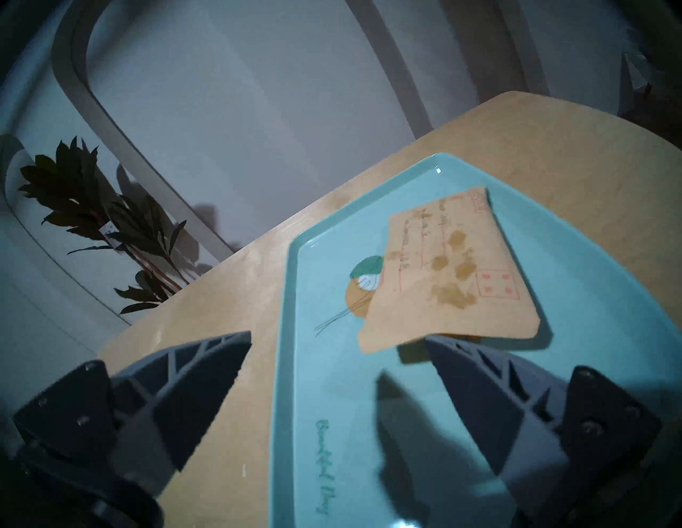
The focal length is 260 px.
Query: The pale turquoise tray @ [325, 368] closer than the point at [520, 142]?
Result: yep
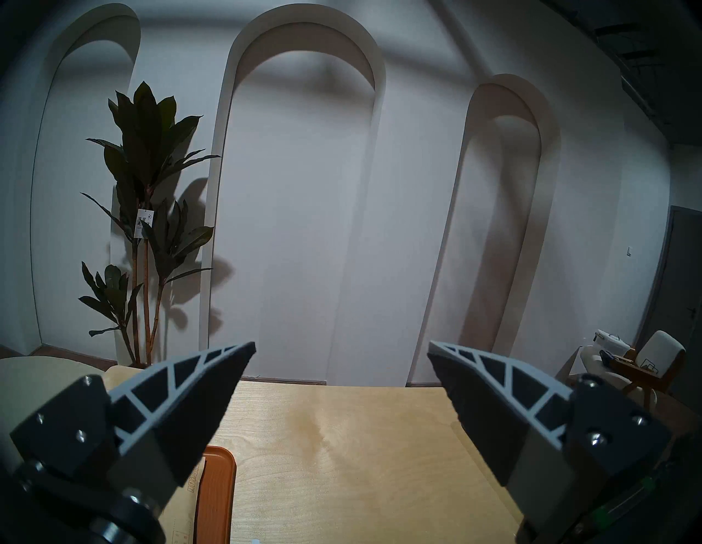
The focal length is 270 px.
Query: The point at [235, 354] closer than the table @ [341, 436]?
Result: yep
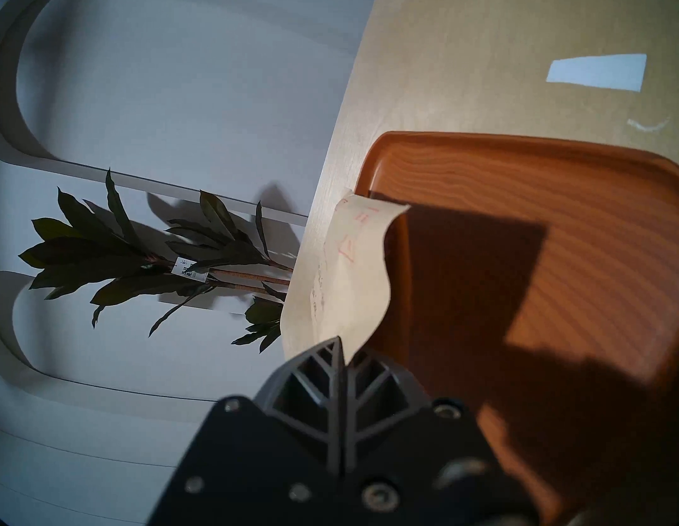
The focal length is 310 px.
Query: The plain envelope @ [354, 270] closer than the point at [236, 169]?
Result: yep
